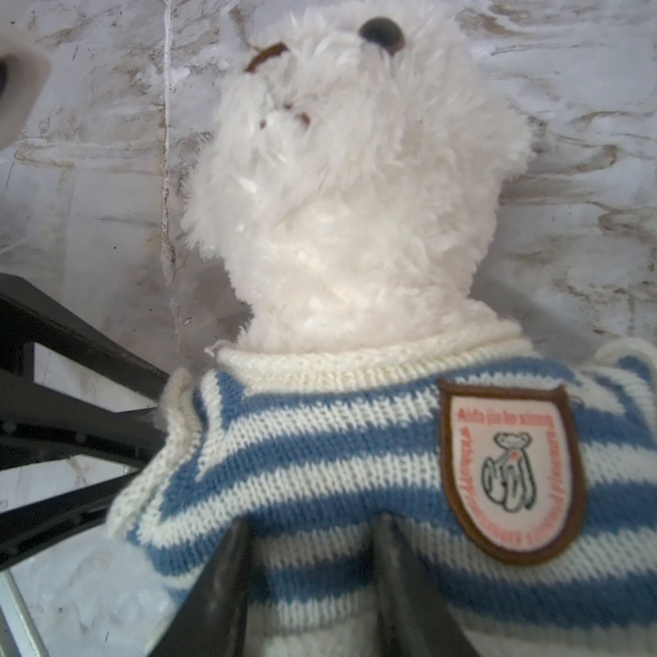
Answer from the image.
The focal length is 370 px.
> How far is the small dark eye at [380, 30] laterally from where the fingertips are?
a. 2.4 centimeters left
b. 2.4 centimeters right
b
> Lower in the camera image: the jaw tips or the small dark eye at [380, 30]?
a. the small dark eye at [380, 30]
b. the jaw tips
b
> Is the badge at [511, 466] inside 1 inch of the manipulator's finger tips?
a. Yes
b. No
b
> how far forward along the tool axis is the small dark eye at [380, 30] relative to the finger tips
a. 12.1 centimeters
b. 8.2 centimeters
b
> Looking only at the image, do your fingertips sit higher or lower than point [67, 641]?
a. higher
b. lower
a
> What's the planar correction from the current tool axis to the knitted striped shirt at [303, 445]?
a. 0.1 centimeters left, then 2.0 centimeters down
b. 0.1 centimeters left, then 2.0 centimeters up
b
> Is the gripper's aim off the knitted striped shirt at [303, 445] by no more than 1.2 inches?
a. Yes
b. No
a
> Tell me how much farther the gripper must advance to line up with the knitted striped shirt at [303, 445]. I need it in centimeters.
0.8 centimeters
